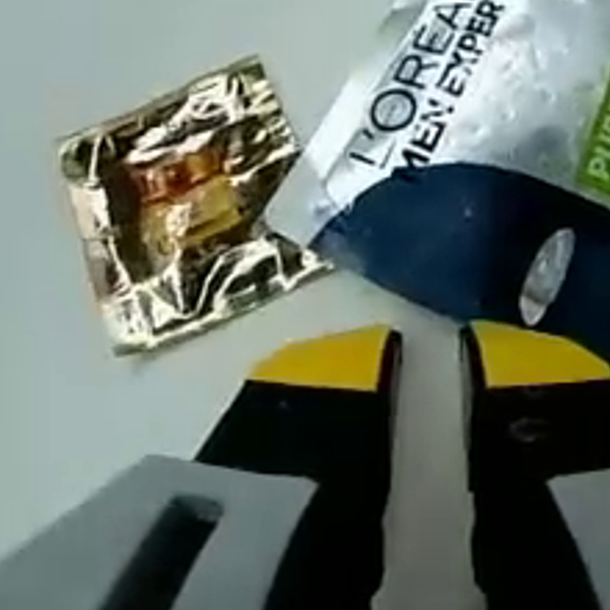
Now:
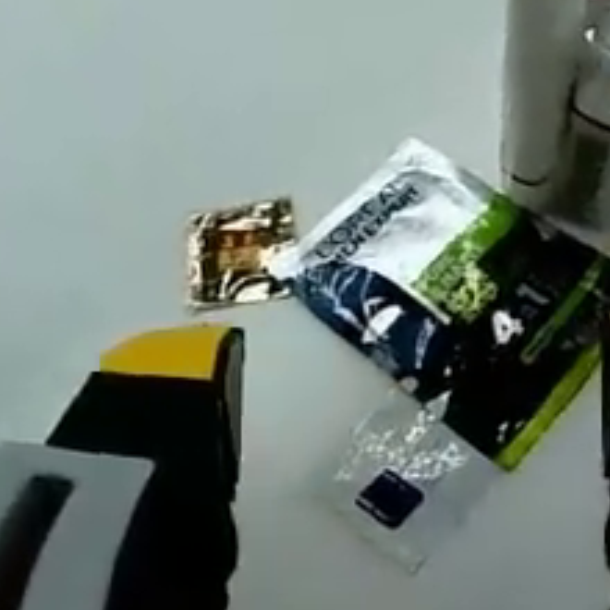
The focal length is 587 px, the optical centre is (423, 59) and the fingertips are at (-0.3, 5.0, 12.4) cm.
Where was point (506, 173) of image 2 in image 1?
out of view
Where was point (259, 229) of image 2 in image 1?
[214, 140]
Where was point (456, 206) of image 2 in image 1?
[583, 10]
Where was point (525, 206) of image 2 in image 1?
out of view
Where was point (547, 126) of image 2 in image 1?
out of view
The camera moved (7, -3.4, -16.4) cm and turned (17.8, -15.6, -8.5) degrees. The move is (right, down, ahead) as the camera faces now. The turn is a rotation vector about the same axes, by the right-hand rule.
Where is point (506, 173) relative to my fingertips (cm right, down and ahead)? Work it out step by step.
Match in image 1: out of view, so can't triangulate
Depth by eye ≈ 29.3 cm
Right of the camera = (x - centre x) * depth / focal length = (506 - 423) * 29.3 / 587 = 4.1 cm
Down from the camera = (y - centre y) * depth / focal length = (173 - 59) * 29.3 / 587 = 5.7 cm
Offset = (right, down, depth) - fingertips = (4.1, 5.7, 29.3) - (-0.3, 5.0, 12.4) = (4.4, 0.7, 16.9) cm
Between the fingers? no
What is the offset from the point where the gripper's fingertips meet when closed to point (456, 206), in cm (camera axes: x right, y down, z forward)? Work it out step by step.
Match in image 1: (583, 10)
Lens distortion: small
With the camera's turn undone = (583, 10) rotated by (-17.8, 15.6, 8.5) degrees = (775, 243)
Shift in x = 775 - 456 = 319 px
Pixels from centre = 775 - 423 = 352 px
Depth = (focal length * move right - pixels from centre * move ahead) / shift = (587 * 7 - 352 * (-16.4)) / 319 = (4109 - (-5772.8)) / 319 = 9881.8 / 319 = 31.0 cm
Right of the camera ≈ 1.8 cm
Down from the camera ≈ 8.0 cm
Offset = (right, down, depth) - fingertips = (1.8, 8.0, 31.0) - (-0.3, 5.0, 12.4) = (2.1, 3.0, 18.6) cm
Between the fingers? no
